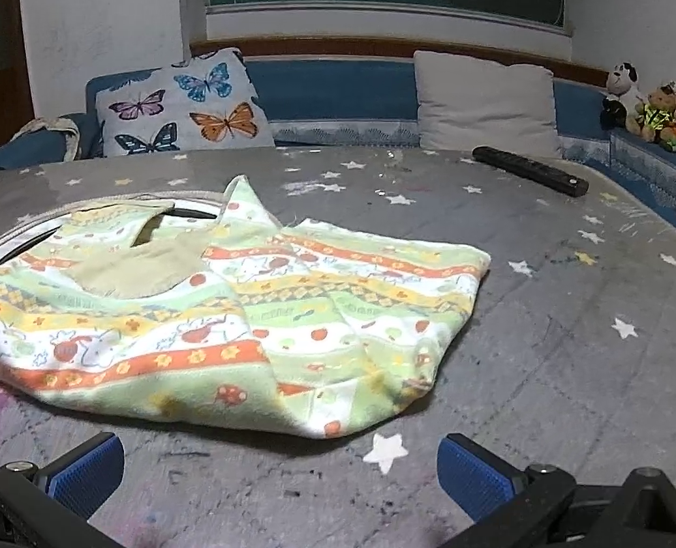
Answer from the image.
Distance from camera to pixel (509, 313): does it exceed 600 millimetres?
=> Nope
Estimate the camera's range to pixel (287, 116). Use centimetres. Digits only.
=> 190.3
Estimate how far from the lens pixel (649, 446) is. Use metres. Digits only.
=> 0.187
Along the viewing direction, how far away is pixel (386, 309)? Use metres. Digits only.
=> 0.252
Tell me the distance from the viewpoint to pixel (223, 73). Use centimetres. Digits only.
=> 169.6
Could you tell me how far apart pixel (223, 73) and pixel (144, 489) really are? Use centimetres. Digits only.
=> 178.8
